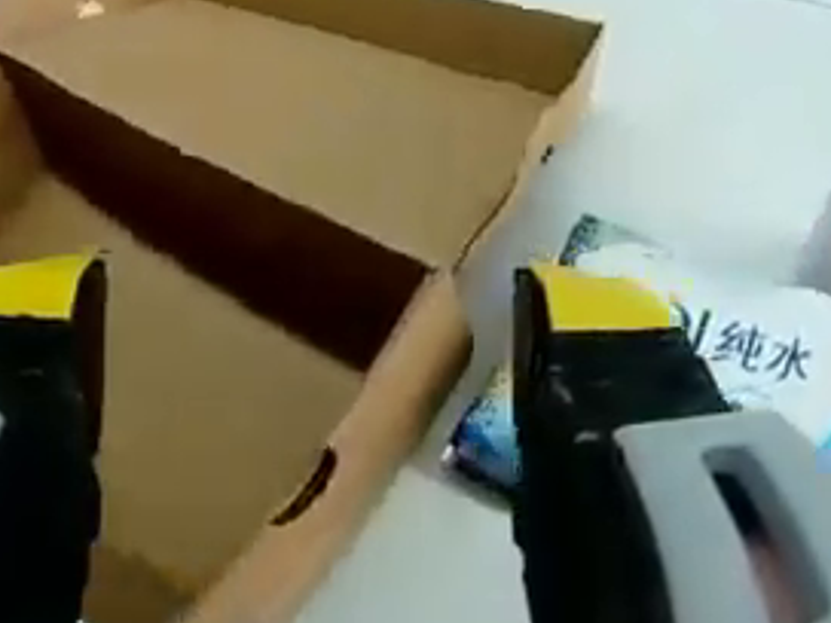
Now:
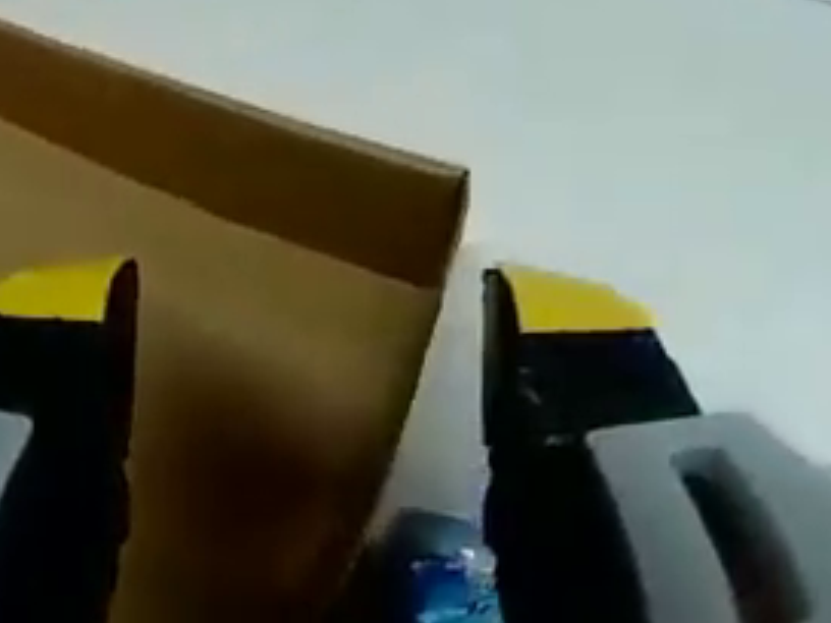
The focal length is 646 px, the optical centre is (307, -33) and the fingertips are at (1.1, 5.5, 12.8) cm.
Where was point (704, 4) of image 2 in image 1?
[736, 4]
